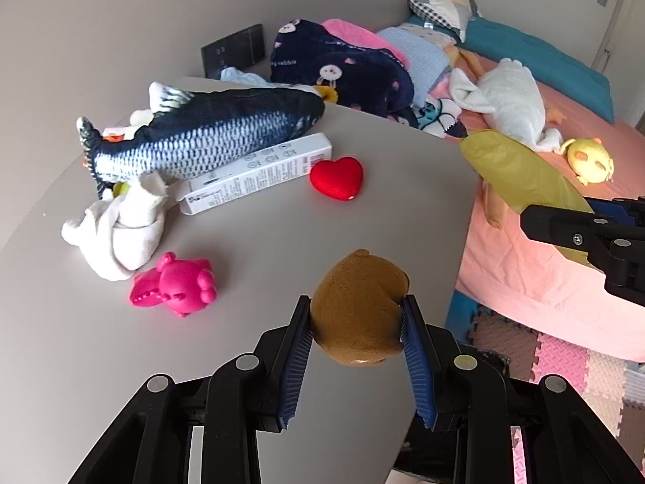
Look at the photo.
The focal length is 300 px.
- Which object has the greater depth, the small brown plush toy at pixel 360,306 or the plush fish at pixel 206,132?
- the plush fish
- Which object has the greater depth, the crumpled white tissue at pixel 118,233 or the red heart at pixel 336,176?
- the red heart
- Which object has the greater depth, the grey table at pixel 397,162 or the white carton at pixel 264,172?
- the grey table
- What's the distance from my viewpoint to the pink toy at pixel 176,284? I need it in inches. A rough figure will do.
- 7 in
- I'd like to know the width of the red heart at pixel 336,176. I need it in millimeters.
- 48 mm
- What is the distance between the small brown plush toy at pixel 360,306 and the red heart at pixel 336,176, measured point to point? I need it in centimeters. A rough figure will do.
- 17 cm
